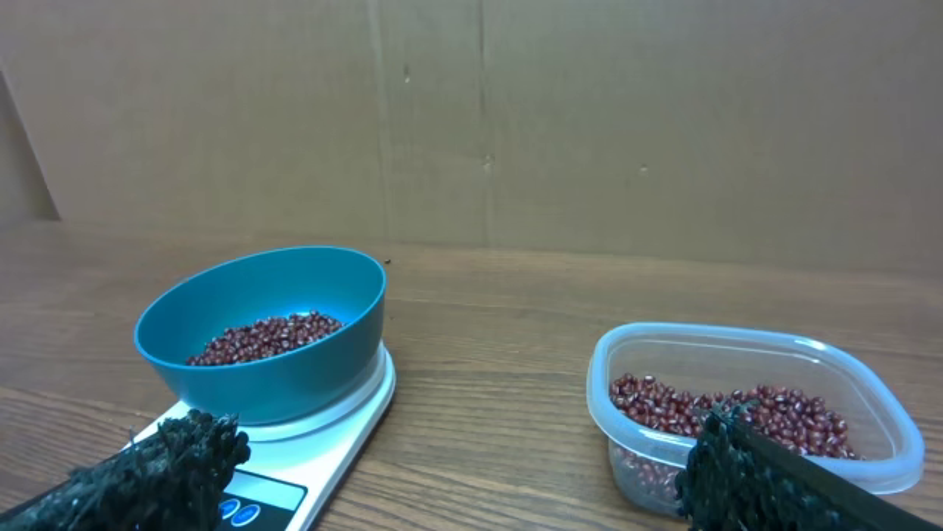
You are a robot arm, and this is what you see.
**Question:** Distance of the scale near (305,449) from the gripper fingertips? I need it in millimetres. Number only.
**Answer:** 256

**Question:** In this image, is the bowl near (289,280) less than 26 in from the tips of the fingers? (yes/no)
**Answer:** Yes

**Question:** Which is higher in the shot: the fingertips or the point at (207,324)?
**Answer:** The point at (207,324)

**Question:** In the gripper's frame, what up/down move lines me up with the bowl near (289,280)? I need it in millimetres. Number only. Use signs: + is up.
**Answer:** -115

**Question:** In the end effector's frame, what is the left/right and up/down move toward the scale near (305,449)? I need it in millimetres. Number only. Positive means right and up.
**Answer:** -107, -168

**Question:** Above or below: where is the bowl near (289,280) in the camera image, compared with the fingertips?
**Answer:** Above

